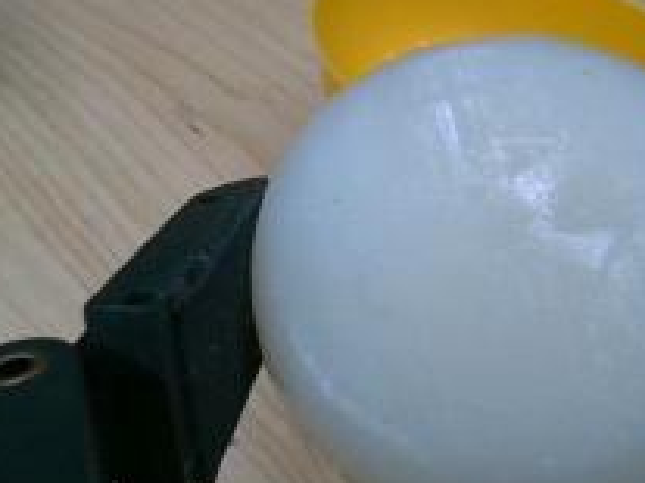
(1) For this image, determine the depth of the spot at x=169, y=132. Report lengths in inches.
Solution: 10.1 inches
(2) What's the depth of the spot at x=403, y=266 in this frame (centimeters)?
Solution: 7.5 centimeters
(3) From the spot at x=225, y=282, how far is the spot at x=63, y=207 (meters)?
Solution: 0.182 meters
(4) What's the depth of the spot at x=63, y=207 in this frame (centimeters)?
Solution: 24.7 centimeters
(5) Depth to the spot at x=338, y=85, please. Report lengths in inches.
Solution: 7.0 inches
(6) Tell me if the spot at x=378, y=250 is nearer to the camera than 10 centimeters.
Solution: yes
